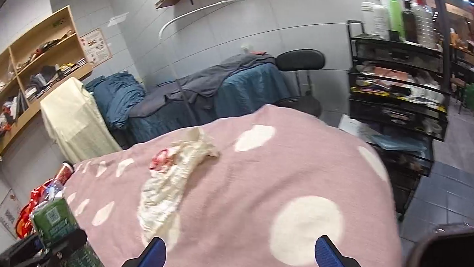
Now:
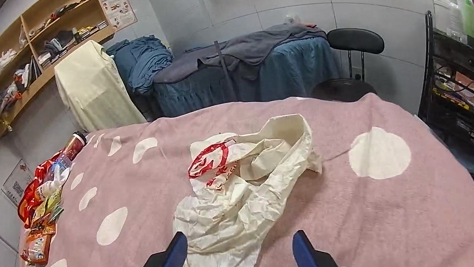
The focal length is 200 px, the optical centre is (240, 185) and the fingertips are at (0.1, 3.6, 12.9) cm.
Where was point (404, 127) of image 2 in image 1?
[280, 120]
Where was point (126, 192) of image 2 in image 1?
[112, 193]
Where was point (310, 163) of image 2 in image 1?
[207, 150]
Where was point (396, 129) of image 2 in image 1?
[273, 123]
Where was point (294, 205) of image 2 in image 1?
[200, 173]
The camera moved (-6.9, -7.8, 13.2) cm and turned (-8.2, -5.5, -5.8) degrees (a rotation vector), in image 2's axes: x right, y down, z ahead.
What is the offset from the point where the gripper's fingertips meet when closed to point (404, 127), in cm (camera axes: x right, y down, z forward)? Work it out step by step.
Match in image 1: (280, 120)
Lens distortion: too large to triangulate
Depth ≈ 15.2 cm
Right of the camera ≈ 17.5 cm
Down from the camera ≈ -6.2 cm
From the fingertips = (right, down, depth) − fingertips = (17.5, -6.2, 15.2) − (0.1, 3.6, 12.9) = (17.4, -9.8, 2.3) cm
Between the fingers? no
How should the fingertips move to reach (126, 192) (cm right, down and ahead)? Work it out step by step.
Match in image 1: (112, 193)
Lens distortion: significant, but it mostly cancels in the depth
Corrected for the turn = (112, 193) rotated by (8.2, 5.5, 5.8) degrees = (138, 153)
Disparity in y = 153 − 192 = -39 px
Pixels from centre = 153 − 185 = -32 px
Depth = (focal length × move down − pixels from centre × move ahead) ÷ disparity = (200 × (-7.8) − (-32) × 13.2) ÷ (-39) = (-1560 − (-422.4)) ÷ (-39) = -1137.6 ÷ (-39) = 29.2 cm
Right of the camera ≈ -18.8 cm
Down from the camera ≈ 1.2 cm
From the fingertips = (right, down, depth) − fingertips = (-18.8, 1.2, 29.2) − (0.1, 3.6, 12.9) = (-18.9, -2.4, 16.3) cm
Between the fingers? no
